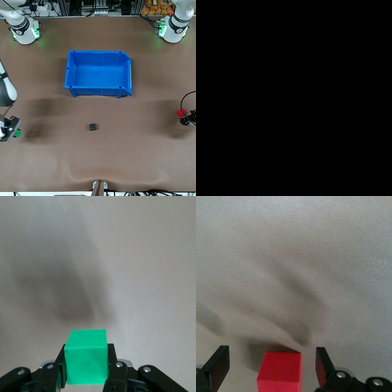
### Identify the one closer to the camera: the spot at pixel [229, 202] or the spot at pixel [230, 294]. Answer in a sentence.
That would be the spot at pixel [229, 202].

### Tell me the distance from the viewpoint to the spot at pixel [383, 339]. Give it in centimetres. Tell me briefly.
14.6cm, roughly.

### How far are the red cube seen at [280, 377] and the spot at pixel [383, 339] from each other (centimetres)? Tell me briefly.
Best guess: 8.5cm.

